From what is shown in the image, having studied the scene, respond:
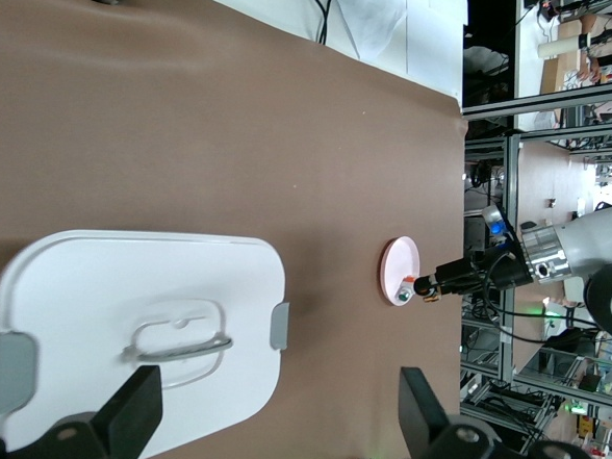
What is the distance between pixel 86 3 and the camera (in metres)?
0.49

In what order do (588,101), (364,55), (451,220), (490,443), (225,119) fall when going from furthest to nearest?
(451,220)
(588,101)
(364,55)
(225,119)
(490,443)

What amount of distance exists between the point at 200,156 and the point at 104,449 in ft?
1.84

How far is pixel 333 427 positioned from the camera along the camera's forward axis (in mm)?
903

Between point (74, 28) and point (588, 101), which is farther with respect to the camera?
point (588, 101)

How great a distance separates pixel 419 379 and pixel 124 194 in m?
0.51

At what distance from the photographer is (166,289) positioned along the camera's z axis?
42.9 cm

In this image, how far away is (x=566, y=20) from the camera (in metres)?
2.15

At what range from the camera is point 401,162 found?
1.07 m

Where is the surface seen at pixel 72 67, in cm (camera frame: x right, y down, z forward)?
(-28.4, -19.7, 48.9)

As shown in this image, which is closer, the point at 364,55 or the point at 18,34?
the point at 18,34

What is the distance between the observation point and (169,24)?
568mm

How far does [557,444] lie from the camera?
0.314ft

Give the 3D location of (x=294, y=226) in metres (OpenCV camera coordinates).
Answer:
(-0.023, -0.006, 0.783)

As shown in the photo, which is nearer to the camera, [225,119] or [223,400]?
[223,400]

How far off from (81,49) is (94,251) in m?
0.28

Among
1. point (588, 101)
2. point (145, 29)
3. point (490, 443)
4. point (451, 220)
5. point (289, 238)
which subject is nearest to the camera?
point (490, 443)

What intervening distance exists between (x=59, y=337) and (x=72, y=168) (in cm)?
23.3

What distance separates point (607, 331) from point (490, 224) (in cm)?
19.1

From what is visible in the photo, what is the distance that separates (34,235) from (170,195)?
0.593 feet

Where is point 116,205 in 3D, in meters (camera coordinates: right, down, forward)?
(-0.253, -0.032, 0.535)

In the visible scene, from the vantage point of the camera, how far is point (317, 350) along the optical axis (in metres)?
0.85

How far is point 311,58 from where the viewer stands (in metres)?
0.80
